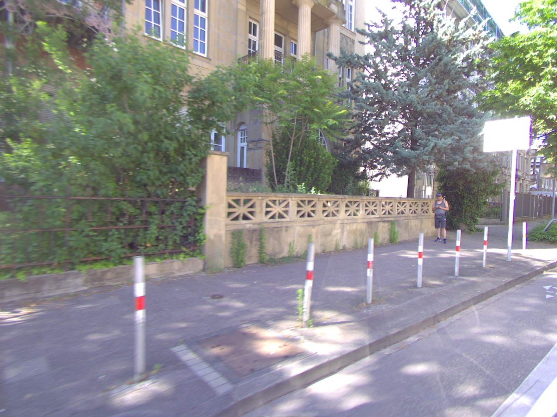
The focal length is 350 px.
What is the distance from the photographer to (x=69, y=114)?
5562mm

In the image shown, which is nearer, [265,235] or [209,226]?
[209,226]

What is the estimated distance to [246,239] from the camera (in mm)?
6707

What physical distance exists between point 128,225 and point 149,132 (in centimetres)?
146

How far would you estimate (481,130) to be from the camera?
10.4 metres

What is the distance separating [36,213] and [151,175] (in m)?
1.51

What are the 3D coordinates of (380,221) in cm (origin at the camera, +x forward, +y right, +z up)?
(1006, 300, -37)

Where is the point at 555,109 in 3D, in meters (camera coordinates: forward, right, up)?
(12.37, 10.28, 3.54)

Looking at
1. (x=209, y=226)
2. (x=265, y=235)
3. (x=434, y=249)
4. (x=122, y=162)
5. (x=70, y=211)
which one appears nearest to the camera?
(x=70, y=211)

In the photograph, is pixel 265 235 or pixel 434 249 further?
pixel 434 249

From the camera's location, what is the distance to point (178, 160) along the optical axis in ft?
19.1

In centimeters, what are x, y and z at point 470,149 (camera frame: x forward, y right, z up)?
(1098, 624, 185)

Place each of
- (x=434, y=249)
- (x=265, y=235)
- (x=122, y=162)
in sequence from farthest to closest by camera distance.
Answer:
(x=434, y=249) > (x=265, y=235) > (x=122, y=162)

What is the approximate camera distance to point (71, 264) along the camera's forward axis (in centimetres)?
482

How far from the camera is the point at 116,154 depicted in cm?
533

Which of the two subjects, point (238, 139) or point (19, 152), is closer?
point (19, 152)

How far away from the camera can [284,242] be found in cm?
741

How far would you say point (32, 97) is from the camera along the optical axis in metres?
6.10

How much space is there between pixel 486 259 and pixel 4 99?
1043 centimetres

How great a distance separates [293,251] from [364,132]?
7.42 m

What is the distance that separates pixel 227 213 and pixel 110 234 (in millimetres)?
2049

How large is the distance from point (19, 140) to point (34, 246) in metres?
3.72

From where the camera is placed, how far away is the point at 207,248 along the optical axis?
19.8 ft
